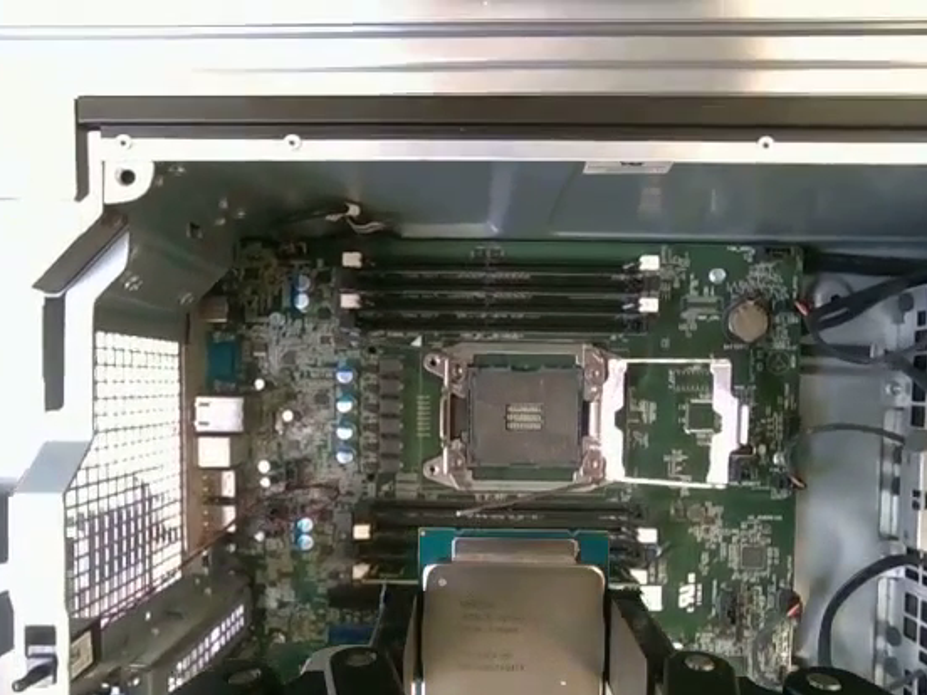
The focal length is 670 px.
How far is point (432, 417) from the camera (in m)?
0.346
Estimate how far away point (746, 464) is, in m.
0.344
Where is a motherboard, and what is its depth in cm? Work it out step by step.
Location: (600, 386)
Opposite edges: (251, 453), (783, 464)
Apparent size = sqrt((783 - 251)**2 + (464 - 453)**2) = 532 px
Physical size ~ 27.9 cm
Distance from the camera = focal length * physical size / apparent size = 670 * 27.9 / 532 = 35.1 cm
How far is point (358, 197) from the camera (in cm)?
27.7
